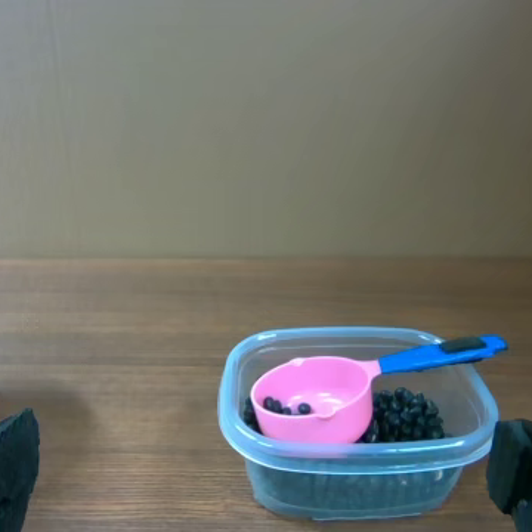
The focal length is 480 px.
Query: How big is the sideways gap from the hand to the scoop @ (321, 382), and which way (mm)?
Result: From here, 31 mm to the right.
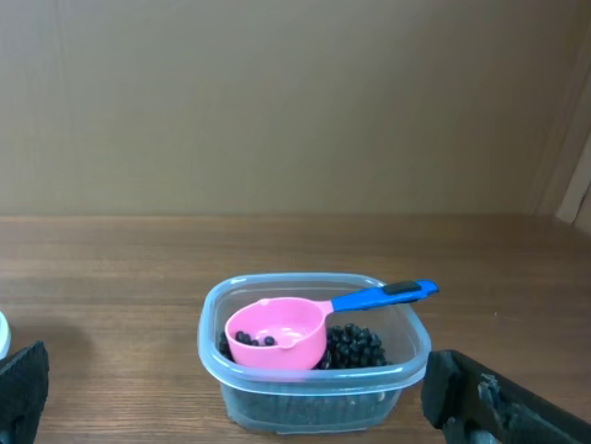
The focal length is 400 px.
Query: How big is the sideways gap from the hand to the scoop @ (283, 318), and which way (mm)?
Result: From here, 31 mm to the right.
